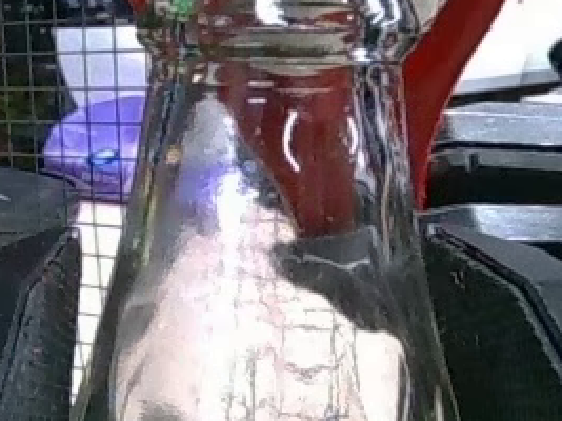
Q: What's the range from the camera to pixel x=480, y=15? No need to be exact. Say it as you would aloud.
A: one hundred four millimetres
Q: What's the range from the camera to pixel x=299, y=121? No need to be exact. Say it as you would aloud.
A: ninety millimetres
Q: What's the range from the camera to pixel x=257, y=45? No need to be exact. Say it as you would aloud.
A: eighty-eight millimetres
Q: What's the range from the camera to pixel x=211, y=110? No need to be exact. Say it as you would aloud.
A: ninety-one millimetres
